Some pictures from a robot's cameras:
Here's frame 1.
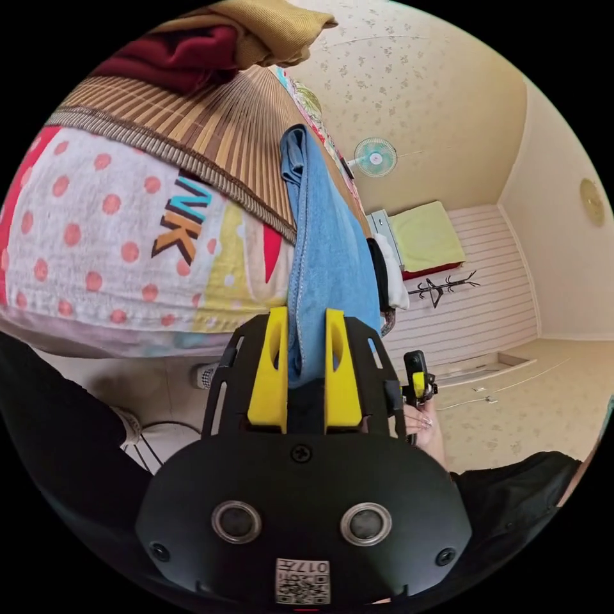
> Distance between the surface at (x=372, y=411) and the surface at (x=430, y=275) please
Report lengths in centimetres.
297.5
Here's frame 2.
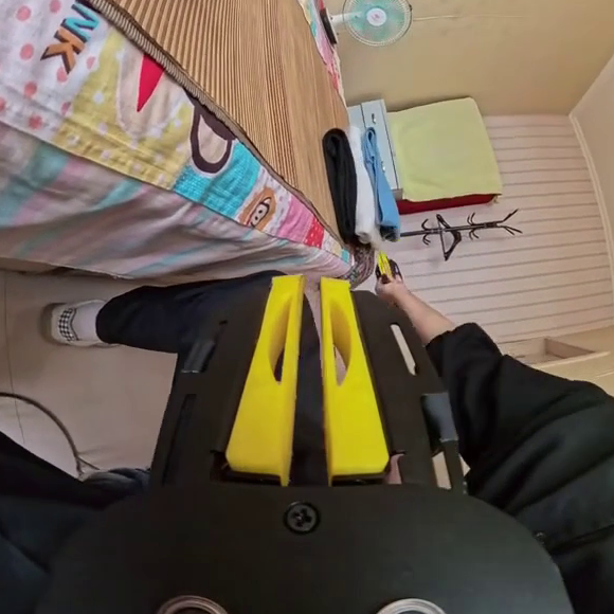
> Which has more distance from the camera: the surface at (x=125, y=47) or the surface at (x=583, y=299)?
surface at (x=583, y=299)
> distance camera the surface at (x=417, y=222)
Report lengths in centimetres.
268.9
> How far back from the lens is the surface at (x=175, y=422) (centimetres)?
7.1
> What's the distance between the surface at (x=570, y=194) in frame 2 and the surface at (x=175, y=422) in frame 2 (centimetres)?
372.9
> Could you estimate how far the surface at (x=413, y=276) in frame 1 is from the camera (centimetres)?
244.5
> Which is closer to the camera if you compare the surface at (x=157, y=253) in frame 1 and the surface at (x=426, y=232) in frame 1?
surface at (x=157, y=253) in frame 1
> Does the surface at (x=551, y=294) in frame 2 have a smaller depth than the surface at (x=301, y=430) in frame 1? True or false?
false
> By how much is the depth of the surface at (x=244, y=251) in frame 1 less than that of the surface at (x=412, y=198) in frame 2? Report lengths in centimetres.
234.1
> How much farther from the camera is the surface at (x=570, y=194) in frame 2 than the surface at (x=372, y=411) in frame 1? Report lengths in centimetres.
216.9
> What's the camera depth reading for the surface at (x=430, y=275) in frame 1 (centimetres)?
235.8
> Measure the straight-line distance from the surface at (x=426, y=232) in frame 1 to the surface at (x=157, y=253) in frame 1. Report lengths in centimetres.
295.8
